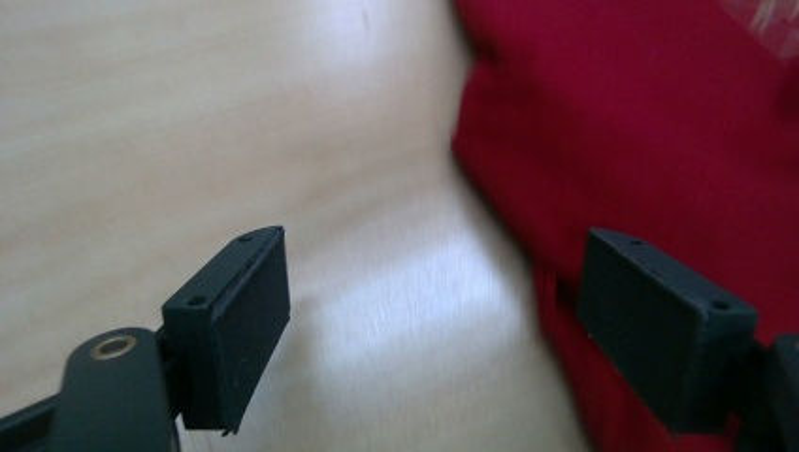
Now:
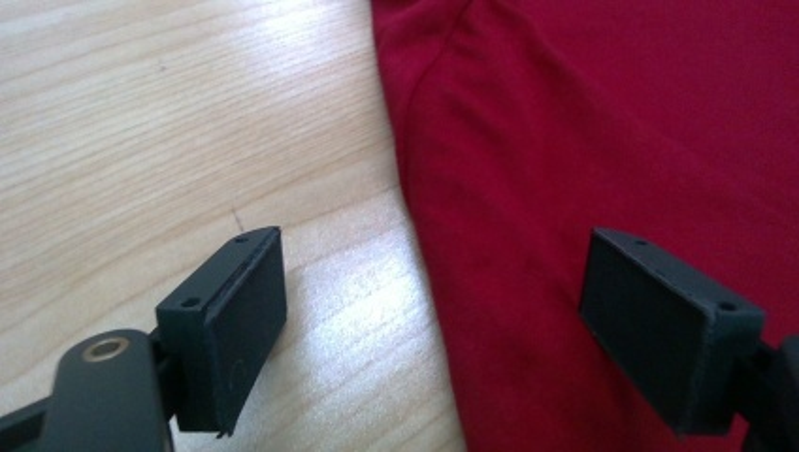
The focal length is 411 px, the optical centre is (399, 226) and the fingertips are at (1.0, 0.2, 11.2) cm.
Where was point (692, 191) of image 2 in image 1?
[775, 201]
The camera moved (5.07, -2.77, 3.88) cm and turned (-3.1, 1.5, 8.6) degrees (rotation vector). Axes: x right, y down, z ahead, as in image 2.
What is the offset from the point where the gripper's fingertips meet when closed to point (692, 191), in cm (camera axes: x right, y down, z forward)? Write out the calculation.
In image 1: (775, 201)
Lens distortion: small
Without the rotation = (775, 201) rotated by (3.1, -1.5, -8.6) degrees = (749, 125)
Shift in y = 125 - 191 = -66 px
Pixels from centre = 125 - 226 = -101 px
Depth = (focal length * move down - pixels from centre * move ahead) / shift = (411 * (-2.77) - (-101) * 3.88) / (-66) = (-1138.47 - (-391.88)) / (-66) = -746.59 / (-66) = 11.3 cm
Right of the camera = (x - centre x) * depth / focal length = (692 - 399) * 11.3 / 411 = 8.1 cm
Down from the camera = (y - centre y) * depth / focal length = (191 - 226) * 11.3 / 411 = -1.0 cm
From the fingertips = (right, down, depth) - fingertips = (8.1, -1.0, 11.3) - (1.0, 0.2, 11.2) = (7.1, -1.2, 0.1) cm
Between the fingers? no
